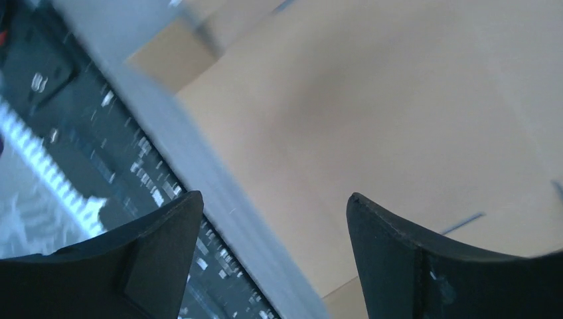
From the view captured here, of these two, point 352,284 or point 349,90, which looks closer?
point 349,90

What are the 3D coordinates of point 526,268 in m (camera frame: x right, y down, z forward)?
(0.039, 0.016, 0.044)

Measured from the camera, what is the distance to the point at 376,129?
0.257m

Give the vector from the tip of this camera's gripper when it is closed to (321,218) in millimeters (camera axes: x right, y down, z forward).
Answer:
(46, 37, 136)

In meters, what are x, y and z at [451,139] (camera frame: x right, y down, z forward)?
(0.153, -0.020, 0.251)

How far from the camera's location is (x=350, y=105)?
254mm

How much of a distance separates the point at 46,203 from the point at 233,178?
0.725 ft

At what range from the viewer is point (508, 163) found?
0.819 ft

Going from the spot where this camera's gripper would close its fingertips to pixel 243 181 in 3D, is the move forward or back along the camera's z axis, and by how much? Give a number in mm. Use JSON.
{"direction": "forward", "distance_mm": 137}

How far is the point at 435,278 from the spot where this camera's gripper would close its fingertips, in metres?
0.092

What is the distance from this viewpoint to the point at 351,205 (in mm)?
140

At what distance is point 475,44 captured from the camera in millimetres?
230

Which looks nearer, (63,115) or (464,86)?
(464,86)

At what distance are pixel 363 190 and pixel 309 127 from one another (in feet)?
0.257

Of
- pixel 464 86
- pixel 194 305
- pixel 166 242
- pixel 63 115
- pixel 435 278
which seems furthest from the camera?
pixel 194 305

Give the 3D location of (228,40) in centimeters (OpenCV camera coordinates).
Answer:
(-4.4, -10.9, 25.4)

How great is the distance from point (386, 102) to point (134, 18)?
23.9 cm

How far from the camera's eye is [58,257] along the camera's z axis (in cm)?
6.4

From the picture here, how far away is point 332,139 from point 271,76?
0.259 ft

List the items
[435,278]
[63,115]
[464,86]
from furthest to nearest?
[63,115] → [464,86] → [435,278]

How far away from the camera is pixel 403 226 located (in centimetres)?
9.6

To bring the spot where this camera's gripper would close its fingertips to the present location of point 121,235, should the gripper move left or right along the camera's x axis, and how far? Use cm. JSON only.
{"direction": "left", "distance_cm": 4.5}

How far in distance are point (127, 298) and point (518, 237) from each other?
1.072 ft

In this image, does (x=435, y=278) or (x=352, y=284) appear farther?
(x=352, y=284)

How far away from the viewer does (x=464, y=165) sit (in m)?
0.255

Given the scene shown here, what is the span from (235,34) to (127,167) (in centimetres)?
17.3

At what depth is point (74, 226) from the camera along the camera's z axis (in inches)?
12.73
